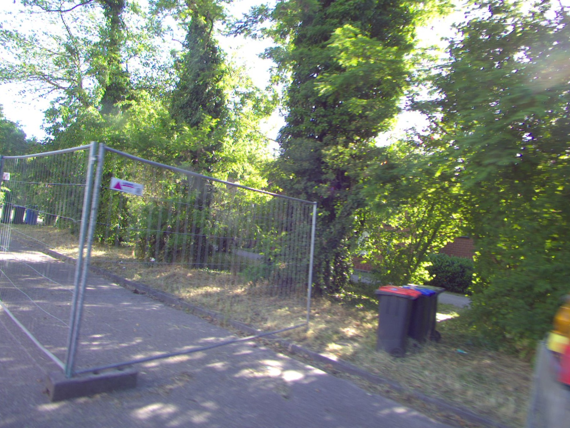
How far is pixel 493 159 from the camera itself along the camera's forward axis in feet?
13.4

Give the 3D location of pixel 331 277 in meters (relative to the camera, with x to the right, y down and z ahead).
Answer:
(0.98, 1.30, 7.55)

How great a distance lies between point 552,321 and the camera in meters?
5.13

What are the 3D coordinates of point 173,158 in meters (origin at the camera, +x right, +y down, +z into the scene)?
(-2.95, -1.40, 9.22)

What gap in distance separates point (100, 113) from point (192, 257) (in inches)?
279

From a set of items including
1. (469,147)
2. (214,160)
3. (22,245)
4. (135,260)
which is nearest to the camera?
(469,147)

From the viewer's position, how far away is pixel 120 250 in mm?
11620

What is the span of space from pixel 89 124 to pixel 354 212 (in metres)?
8.37

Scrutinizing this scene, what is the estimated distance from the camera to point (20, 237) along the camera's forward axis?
12.5m

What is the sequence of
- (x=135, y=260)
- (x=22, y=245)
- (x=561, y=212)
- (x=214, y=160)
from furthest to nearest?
1. (x=22, y=245)
2. (x=135, y=260)
3. (x=214, y=160)
4. (x=561, y=212)

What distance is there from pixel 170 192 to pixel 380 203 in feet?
20.7

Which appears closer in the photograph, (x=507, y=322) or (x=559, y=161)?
(x=559, y=161)

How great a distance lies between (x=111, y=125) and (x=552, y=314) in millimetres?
11627

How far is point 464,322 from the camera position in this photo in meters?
8.67

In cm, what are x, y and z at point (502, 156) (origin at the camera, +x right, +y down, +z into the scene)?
(245, -62, 408)

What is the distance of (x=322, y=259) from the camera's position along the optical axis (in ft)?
25.5

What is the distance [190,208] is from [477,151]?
7.06 metres

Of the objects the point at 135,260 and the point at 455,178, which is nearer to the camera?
the point at 455,178

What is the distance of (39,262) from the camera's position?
28.1ft

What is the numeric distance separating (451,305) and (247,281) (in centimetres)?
747

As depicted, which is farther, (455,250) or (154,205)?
(455,250)

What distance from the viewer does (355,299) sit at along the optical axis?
28.6 feet

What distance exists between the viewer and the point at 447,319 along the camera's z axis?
8865 mm
